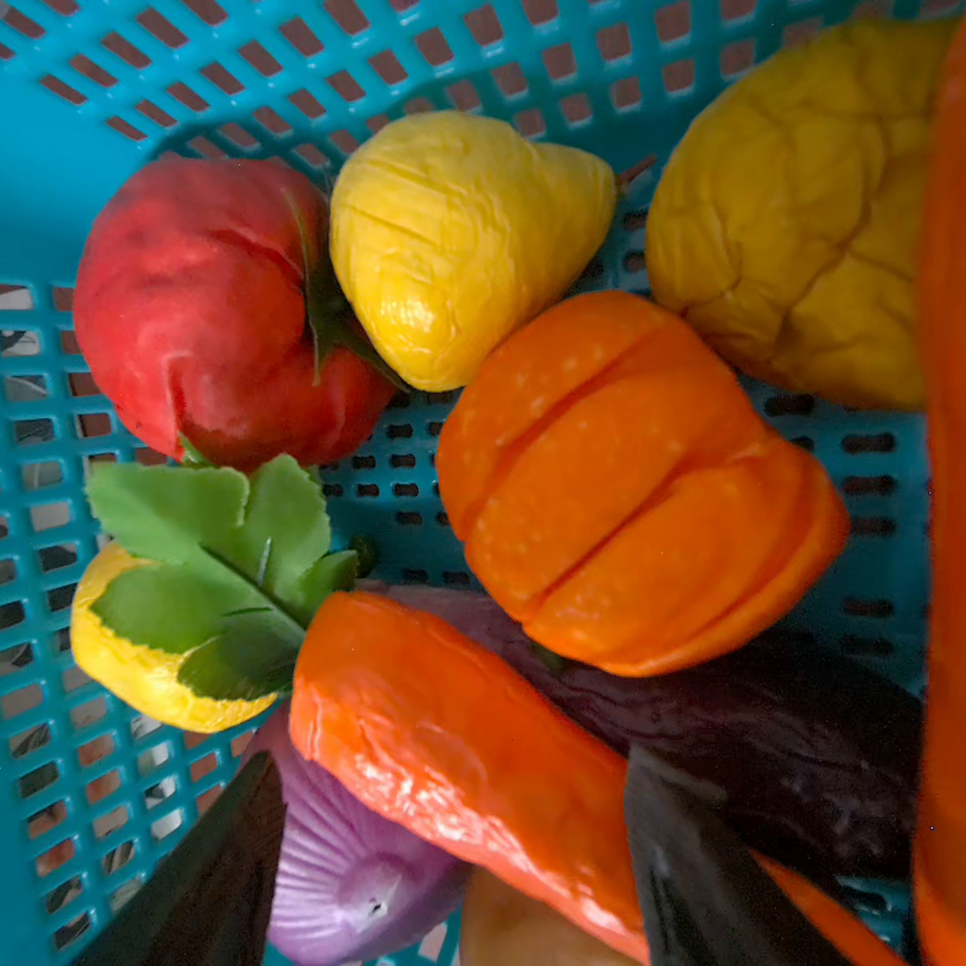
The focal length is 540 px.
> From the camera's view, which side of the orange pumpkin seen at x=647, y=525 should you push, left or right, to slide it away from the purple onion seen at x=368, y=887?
Left
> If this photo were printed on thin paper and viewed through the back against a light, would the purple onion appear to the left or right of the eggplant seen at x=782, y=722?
Right
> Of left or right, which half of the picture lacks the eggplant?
Left
